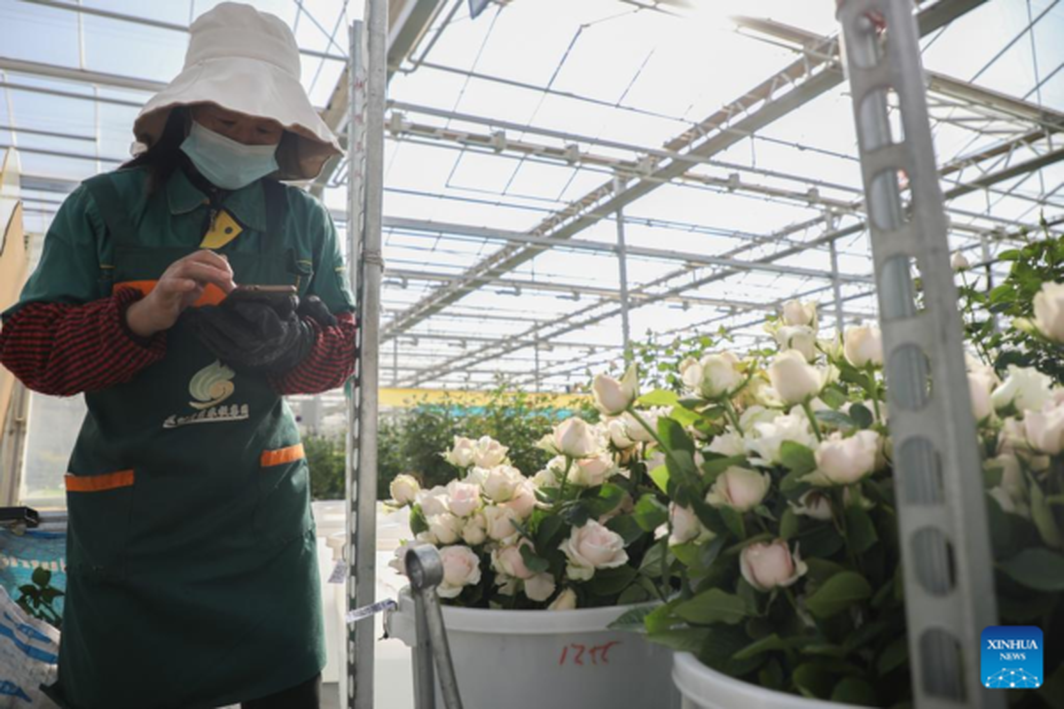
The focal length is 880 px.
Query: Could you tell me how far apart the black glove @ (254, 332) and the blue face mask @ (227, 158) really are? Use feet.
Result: 1.1
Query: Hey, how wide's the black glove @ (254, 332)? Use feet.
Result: 0.4
